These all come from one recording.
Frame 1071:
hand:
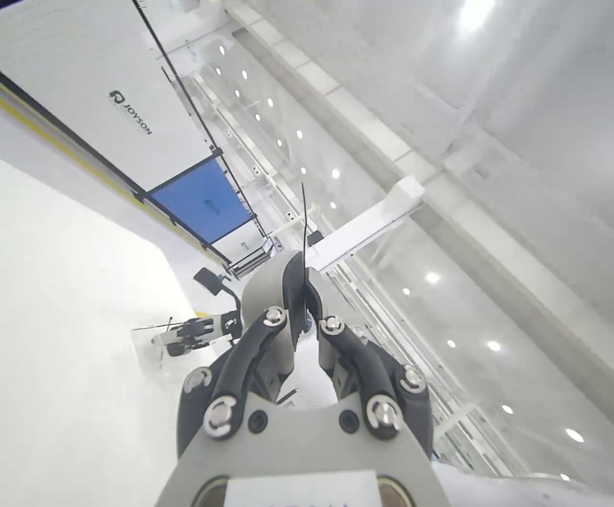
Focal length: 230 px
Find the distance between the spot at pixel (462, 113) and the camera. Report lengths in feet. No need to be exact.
The depth is 7 ft.

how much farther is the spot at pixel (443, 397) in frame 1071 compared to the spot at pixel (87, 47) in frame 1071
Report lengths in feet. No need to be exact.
10 ft.

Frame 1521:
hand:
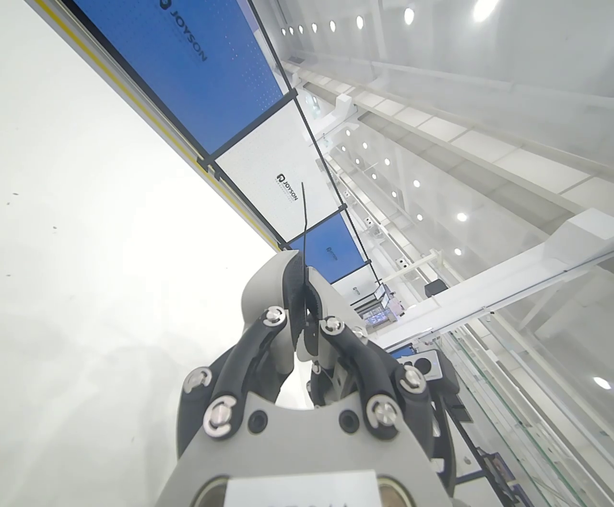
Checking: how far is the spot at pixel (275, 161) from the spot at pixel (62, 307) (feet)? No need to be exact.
I get 7 ft.

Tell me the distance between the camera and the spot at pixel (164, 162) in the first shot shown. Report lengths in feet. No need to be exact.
The camera is 7 ft from the spot at pixel (164, 162) in the first shot shown.

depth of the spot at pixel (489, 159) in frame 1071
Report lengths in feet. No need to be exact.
Looks like 7 ft.

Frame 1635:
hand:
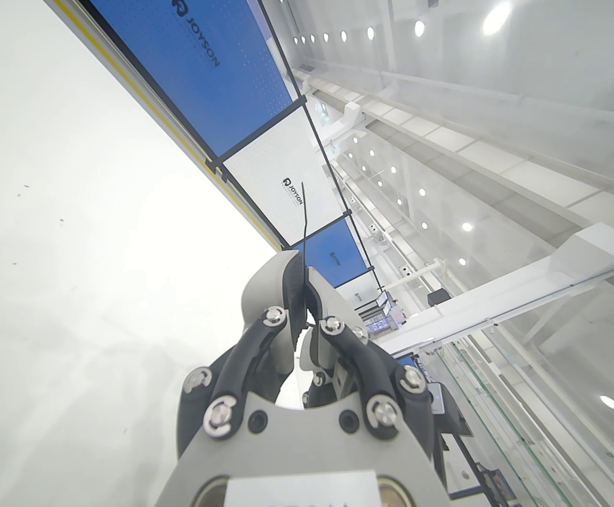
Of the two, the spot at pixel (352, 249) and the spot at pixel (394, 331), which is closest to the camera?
The spot at pixel (352, 249) sits closer.

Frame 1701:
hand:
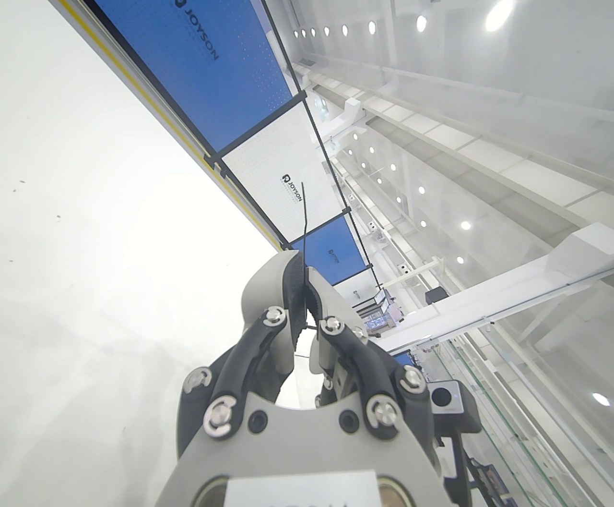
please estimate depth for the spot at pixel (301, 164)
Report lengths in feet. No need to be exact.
Its depth is about 7 ft.

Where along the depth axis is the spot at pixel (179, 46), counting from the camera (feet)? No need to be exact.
5 ft.

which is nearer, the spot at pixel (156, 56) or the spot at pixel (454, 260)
The spot at pixel (156, 56) is closer.

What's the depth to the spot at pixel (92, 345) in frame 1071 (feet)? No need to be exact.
Looks like 1 ft.

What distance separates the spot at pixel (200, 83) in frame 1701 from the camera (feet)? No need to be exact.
It's roughly 5 ft from the lens.

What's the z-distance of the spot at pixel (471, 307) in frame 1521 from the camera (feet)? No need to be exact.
Roughly 11 ft from the viewpoint.

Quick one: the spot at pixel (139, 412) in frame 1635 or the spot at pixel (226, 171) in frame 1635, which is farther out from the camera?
The spot at pixel (226, 171) in frame 1635 is the farther one.

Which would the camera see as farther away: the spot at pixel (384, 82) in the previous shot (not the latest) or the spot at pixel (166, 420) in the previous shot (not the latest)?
The spot at pixel (384, 82) in the previous shot (not the latest) is the farther one.

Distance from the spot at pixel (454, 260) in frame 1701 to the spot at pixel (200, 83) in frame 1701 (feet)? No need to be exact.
About 20 ft apart.

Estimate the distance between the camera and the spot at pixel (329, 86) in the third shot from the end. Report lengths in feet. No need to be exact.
That's 25 ft.

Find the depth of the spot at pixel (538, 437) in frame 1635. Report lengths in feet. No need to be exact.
Around 13 ft.

